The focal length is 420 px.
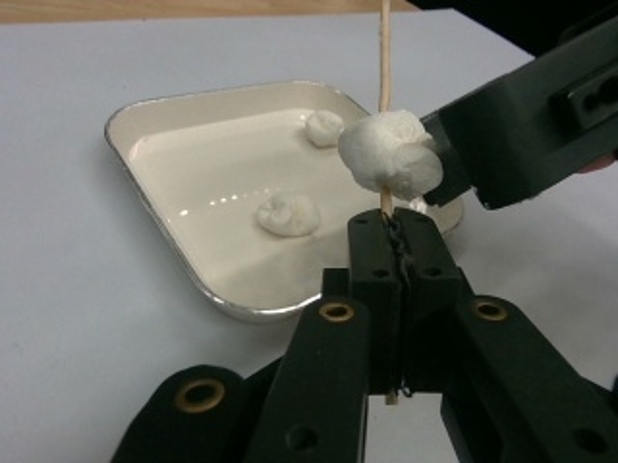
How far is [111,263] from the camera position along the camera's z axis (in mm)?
184

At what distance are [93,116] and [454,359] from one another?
24.7cm

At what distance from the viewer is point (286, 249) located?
7.94 inches

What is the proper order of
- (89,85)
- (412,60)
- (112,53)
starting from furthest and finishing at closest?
1. (412,60)
2. (112,53)
3. (89,85)

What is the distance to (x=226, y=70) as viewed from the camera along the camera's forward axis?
1.029 ft

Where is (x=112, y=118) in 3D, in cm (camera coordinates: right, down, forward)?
(-9.8, -5.7, 21.9)

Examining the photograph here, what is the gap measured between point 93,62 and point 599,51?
30.0 cm

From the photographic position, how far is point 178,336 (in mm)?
166

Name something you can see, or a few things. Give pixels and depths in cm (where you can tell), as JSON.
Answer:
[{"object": "marshmallow", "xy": [393, 157], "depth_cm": 10.1}, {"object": "tray", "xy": [223, 240], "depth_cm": 20.0}, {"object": "skewer", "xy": [383, 43]}]

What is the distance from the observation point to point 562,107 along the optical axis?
0.251ft

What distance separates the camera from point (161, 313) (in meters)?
0.171

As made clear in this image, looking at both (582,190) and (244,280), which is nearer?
(244,280)

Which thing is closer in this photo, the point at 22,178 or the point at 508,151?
the point at 508,151

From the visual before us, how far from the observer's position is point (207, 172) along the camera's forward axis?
0.756 ft

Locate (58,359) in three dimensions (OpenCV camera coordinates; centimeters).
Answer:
(-8.6, 4.5, 15.3)

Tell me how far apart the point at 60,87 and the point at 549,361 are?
29.4 cm

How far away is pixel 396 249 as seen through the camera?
0.090 m

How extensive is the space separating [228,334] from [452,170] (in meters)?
0.110
